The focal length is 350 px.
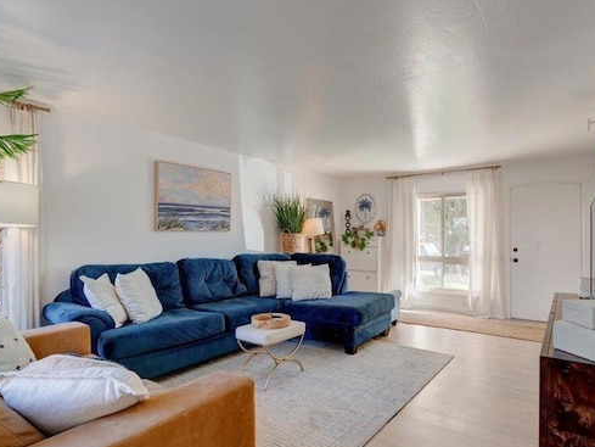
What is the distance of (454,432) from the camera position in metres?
2.03

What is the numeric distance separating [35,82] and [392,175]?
4.79 m

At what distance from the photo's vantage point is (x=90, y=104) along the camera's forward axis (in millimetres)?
3093

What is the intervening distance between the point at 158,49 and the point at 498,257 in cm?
484

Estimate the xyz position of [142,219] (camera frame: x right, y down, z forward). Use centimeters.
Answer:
(-158, -4, 387)

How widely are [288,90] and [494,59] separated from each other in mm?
1382

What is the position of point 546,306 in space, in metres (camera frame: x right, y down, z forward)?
(3.47, 1.15, 4.54)

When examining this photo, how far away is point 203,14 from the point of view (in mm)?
1753

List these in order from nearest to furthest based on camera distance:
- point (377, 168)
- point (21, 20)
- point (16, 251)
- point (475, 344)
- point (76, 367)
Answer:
point (76, 367) < point (21, 20) < point (16, 251) < point (475, 344) < point (377, 168)

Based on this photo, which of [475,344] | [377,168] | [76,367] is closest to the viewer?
[76,367]

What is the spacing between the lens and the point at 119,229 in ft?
12.1

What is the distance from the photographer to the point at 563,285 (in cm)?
444

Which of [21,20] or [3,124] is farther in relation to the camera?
[3,124]

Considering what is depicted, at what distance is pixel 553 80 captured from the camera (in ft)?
7.32

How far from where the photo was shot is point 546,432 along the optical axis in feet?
3.81

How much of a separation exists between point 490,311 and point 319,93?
419 centimetres

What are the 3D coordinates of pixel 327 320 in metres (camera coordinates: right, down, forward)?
(0.33, 1.01, 3.62)

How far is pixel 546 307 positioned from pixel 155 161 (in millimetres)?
5318

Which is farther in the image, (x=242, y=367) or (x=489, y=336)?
(x=489, y=336)

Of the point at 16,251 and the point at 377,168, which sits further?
the point at 377,168

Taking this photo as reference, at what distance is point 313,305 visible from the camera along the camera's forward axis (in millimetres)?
3756

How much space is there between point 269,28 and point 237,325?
2.64 m

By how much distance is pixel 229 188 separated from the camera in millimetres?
4663
